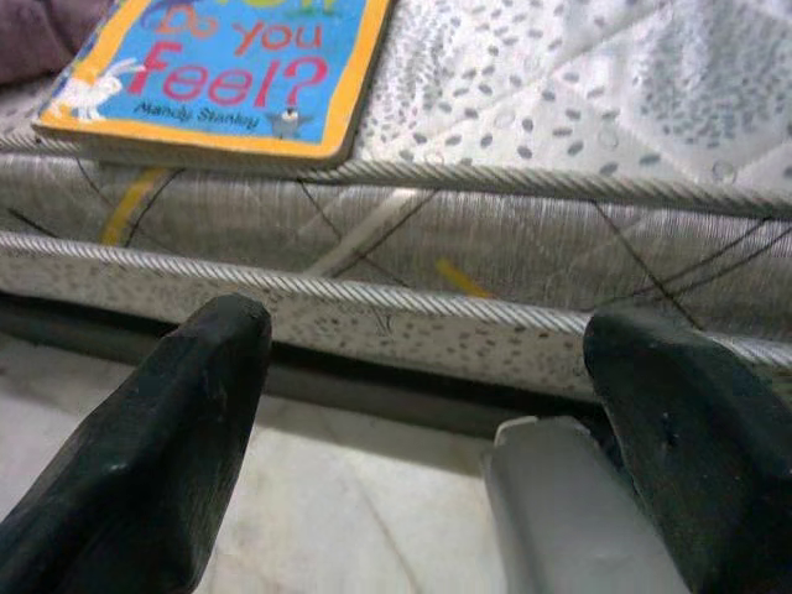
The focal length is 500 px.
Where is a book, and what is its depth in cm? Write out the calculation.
Pixel: (224, 63)
Endpoints: (58, 83), (366, 83)
Apparent size = 366 − 58 = 308 px
True size ≈ 17.2 cm
Depth = focal length × true size / apparent size = 500 × 17.2 / 308 = 27.9 cm
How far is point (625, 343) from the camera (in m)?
0.086
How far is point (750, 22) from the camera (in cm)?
21.7
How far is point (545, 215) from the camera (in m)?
0.216
